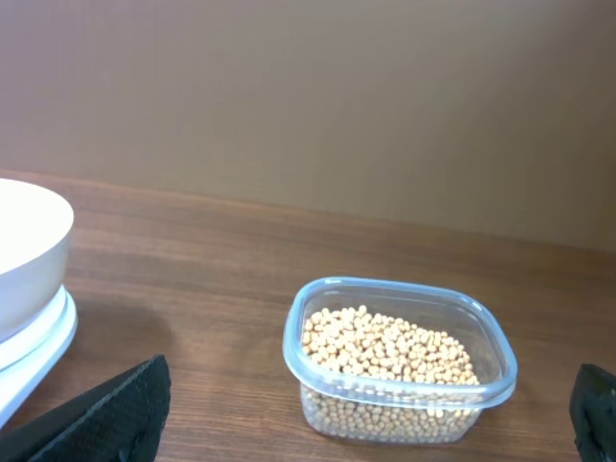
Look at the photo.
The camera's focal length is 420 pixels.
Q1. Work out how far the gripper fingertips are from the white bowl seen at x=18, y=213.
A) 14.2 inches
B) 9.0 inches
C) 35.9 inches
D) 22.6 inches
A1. A

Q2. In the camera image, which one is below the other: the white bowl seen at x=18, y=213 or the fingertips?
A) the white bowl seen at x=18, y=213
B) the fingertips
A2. B

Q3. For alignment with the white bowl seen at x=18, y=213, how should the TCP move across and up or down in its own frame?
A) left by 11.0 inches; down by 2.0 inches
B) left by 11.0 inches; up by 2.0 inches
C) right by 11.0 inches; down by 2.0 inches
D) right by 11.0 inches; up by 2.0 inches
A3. A

